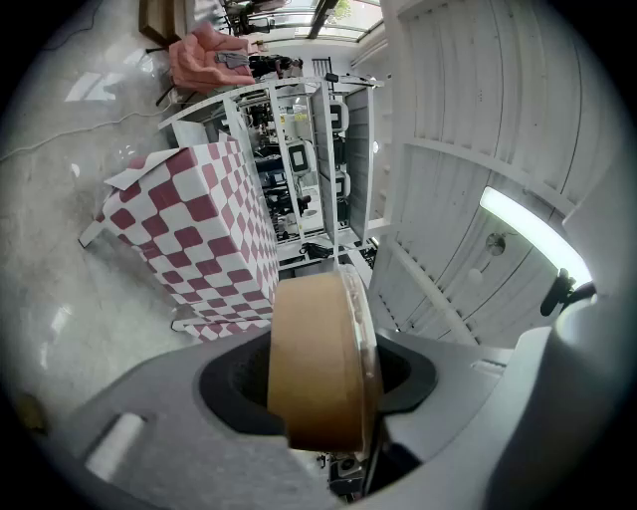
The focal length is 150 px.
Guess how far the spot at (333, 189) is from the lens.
It's roughly 168 centimetres from the lens.
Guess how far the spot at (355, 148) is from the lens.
It's roughly 177 centimetres from the lens.
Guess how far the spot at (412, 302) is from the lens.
It's roughly 336 centimetres from the lens.
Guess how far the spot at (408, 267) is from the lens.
It's roughly 305 centimetres from the lens.
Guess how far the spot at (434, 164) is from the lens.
It's roughly 181 centimetres from the lens.
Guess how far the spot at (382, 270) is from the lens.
It's roughly 442 centimetres from the lens.
